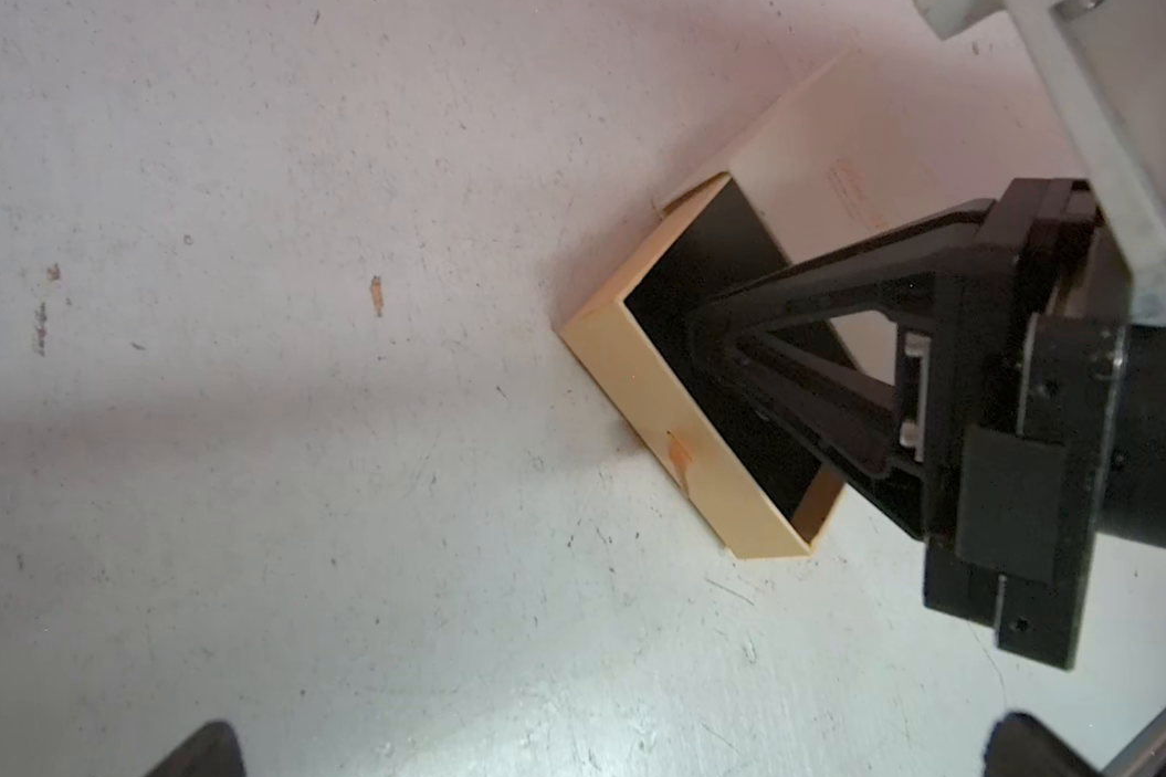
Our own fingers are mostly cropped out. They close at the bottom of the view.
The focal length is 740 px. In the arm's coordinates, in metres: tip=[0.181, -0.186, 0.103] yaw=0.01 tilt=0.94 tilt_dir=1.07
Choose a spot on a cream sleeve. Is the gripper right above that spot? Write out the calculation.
Cream sleeve: pixel (839, 154)
Spot straight below the gripper: (378, 696)
Error right in the picture: about 0.130 m
Error up in the picture: about 0.155 m
Picture right, in the arm's axes = (cos(yaw), sin(yaw)) = (cos(0.01), sin(0.01)) = (1.000, 0.010)
Picture up, in the arm's axes = (-sin(yaw), cos(yaw)) = (-0.010, 1.000)
Move = error right * picture right + error up * picture up = 0.130 * (1.000, 0.010) + 0.155 * (-0.010, 1.000) = (0.128, 0.156) m
Target = tip + move = (0.181, -0.186) + (0.128, 0.156) = (0.309, -0.030) m
Length of the move = sqrt(0.128^2 + 0.156^2) = 0.202 m
Lined up (within 0.02 m)? 0.202 >= 0.02, so no
